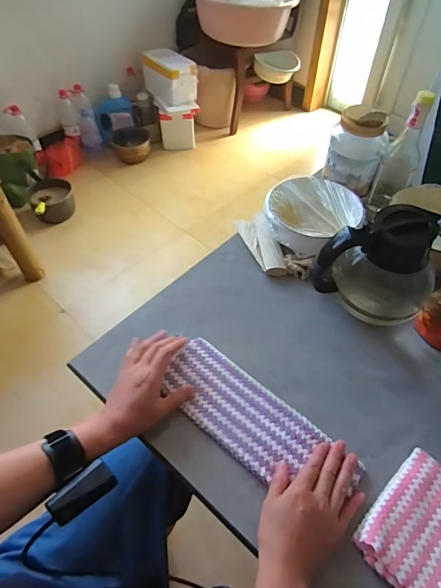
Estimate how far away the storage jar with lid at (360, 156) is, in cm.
75.7
